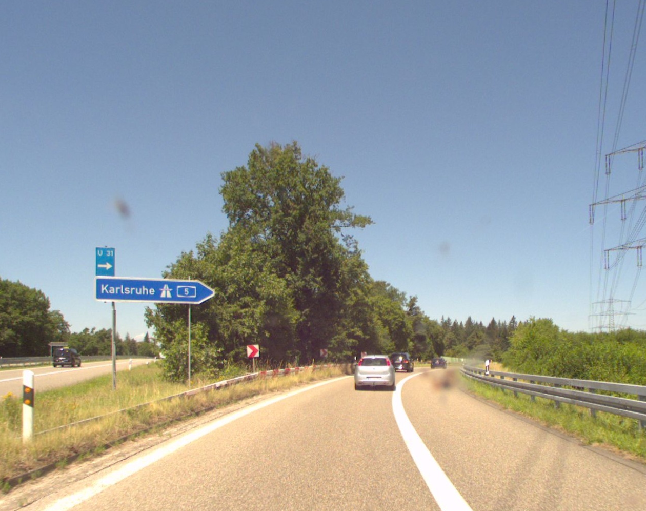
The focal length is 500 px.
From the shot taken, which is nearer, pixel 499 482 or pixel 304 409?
pixel 499 482

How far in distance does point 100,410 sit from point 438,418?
7.05m

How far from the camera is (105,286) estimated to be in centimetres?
1698

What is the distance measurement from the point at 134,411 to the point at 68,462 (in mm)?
2862

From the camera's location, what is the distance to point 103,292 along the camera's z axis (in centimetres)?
1696

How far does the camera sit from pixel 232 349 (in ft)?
83.4

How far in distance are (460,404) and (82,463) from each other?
10725mm

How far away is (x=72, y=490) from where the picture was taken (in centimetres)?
489

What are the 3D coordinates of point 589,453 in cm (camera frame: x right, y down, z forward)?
(402, 292, 708)

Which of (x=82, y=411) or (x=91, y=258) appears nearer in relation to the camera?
(x=82, y=411)

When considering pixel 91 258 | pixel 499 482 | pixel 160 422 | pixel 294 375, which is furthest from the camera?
pixel 294 375

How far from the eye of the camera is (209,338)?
21955 mm

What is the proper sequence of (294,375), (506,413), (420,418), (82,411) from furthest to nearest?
(294,375)
(506,413)
(420,418)
(82,411)

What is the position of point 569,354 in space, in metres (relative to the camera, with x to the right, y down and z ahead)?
(11.49, 4.55, 22.75)

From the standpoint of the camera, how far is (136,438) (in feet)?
25.7

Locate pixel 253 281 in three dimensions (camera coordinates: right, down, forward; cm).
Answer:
(-379, 148, 2711)

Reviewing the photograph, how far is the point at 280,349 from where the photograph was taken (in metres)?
30.7

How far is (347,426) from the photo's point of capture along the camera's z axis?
9.46 meters

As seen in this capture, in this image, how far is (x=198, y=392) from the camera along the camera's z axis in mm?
12640

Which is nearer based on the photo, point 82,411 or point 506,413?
point 82,411

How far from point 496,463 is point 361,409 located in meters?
6.35

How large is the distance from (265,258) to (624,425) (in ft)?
94.1

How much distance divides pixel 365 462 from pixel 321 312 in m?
29.7
